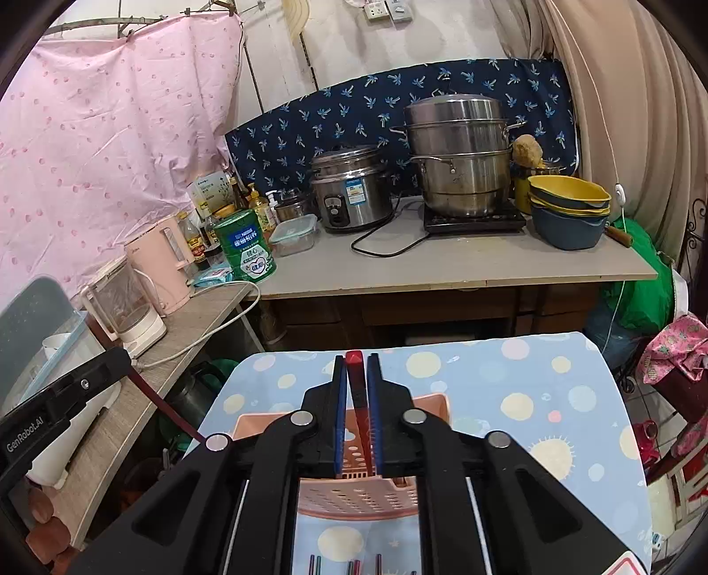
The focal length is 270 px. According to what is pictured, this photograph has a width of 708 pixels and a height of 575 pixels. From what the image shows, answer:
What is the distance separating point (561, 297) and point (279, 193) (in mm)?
1175

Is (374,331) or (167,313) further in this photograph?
(374,331)

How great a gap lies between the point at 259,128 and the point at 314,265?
29.53 inches

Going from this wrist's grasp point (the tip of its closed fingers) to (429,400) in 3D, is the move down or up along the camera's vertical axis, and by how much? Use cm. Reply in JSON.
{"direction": "down", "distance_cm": 4.5}

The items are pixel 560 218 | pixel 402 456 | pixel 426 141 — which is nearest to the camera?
pixel 402 456

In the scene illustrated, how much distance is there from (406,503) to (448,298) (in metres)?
0.55

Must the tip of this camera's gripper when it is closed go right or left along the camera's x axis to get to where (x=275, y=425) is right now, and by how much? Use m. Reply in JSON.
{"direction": "left", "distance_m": 0.025}

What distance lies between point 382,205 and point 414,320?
0.38m

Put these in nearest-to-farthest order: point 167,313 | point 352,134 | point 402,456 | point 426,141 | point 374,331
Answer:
point 402,456
point 426,141
point 167,313
point 374,331
point 352,134

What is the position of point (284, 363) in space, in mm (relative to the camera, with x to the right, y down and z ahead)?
(-134, 125, 495)

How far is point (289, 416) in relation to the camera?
0.254 ft

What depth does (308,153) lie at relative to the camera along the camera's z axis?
101.1 cm

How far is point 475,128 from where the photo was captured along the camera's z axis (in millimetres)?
512

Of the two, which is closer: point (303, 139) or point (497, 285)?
point (497, 285)

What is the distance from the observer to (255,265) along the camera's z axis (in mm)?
707

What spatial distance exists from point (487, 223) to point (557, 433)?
1.782ft

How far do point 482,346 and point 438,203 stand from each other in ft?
1.43

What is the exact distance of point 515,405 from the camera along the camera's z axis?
0.992 ft

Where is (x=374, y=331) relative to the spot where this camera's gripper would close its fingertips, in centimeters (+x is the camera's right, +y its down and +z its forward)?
(5.6, 6.9, 71.4)

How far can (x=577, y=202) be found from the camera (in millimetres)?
425

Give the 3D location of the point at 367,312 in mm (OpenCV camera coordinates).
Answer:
(31, 43, 768)

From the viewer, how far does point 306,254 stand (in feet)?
2.66

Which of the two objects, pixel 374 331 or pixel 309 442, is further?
pixel 374 331

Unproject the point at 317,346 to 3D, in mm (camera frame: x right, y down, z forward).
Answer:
(-130, 165, 915)

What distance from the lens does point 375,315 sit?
2.513 ft

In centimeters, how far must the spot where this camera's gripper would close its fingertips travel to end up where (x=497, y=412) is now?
28.0

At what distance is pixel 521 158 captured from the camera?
2.044 ft
